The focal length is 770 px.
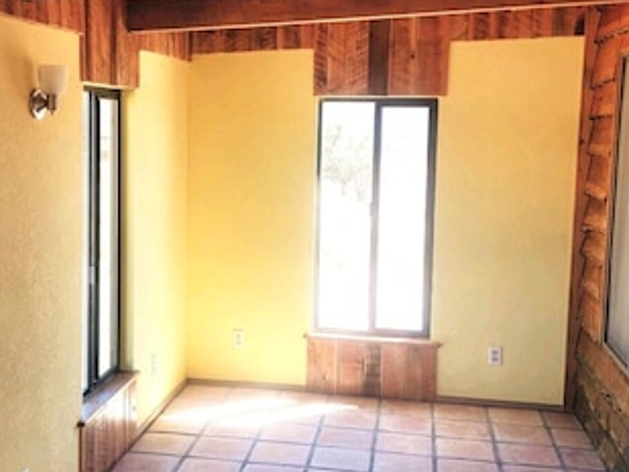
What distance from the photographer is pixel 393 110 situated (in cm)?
493

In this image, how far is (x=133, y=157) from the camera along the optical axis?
160 inches

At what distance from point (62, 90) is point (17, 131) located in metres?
0.26

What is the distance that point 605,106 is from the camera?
14.5 feet

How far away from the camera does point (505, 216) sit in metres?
4.91

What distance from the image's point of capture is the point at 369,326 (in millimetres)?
5181

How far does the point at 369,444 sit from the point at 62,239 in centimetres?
215

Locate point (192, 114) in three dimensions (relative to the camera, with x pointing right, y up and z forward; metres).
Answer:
(-0.82, 0.82, 5.04)

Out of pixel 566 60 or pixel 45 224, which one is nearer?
pixel 45 224

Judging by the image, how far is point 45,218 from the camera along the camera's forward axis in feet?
10.2

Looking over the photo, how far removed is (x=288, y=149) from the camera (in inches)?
197

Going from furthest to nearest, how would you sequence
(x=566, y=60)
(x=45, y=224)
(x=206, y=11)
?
(x=566, y=60)
(x=206, y=11)
(x=45, y=224)

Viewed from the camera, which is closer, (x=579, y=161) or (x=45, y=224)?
(x=45, y=224)

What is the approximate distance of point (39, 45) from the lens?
9.74ft

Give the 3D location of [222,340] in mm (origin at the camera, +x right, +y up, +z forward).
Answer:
(-637, -713, 5274)

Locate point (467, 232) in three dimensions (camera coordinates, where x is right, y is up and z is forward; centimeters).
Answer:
(95, 3, 496)

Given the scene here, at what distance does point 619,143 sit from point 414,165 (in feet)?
4.08

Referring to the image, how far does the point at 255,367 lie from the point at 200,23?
2430 mm

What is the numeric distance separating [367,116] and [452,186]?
70cm

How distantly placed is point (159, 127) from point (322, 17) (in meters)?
1.24

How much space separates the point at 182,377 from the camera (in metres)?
5.26

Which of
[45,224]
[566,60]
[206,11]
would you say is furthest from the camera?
[566,60]

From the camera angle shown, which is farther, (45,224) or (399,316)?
(399,316)
